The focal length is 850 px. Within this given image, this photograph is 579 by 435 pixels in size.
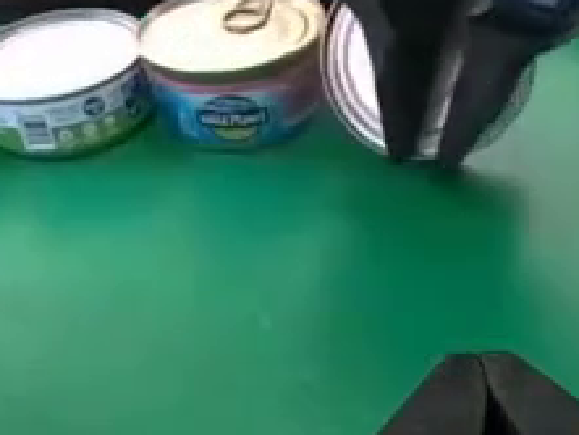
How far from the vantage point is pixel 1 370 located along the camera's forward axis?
30.1 centimetres

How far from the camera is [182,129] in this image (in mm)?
390

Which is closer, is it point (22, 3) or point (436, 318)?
point (436, 318)

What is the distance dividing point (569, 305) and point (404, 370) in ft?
0.21

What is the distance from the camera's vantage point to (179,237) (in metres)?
0.34

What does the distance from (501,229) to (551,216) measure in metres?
0.02

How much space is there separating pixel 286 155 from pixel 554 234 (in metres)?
0.12

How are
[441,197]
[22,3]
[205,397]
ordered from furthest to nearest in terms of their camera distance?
[22,3] > [441,197] > [205,397]

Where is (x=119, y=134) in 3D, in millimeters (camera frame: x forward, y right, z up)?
(401, -75, 37)

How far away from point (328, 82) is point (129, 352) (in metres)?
0.14

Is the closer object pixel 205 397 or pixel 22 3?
pixel 205 397

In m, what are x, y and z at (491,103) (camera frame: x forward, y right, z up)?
(0.302, 0.074, 0.041)

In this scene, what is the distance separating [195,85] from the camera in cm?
37.2

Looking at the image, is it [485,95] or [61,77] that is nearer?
[485,95]

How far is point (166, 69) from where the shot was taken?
14.83 inches

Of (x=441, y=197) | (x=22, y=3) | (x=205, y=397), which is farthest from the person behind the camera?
(x=22, y=3)

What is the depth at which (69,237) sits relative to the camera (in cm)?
35.4

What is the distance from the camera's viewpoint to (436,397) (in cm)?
8.7

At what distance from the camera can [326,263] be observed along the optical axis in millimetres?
321

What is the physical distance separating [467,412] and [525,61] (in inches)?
8.88

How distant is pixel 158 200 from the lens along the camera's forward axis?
36.5cm

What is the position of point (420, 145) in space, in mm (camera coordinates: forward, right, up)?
(331, 52, 28)

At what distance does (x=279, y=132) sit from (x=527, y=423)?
31.1 centimetres
